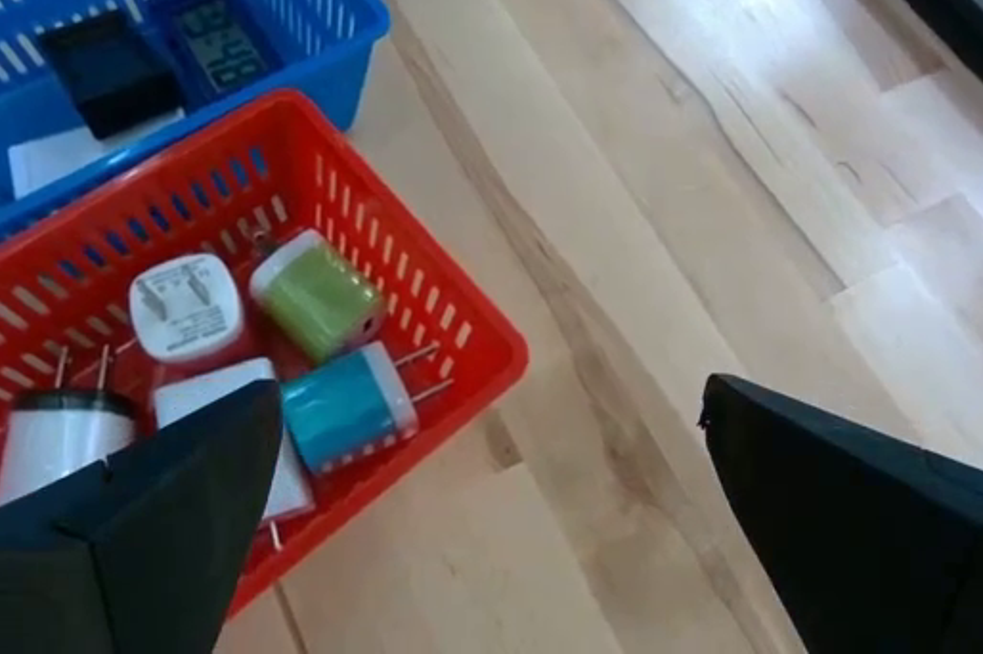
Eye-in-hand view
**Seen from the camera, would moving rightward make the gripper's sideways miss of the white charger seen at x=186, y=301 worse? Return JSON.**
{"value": "yes"}

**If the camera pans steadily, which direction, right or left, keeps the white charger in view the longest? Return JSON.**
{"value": "left"}

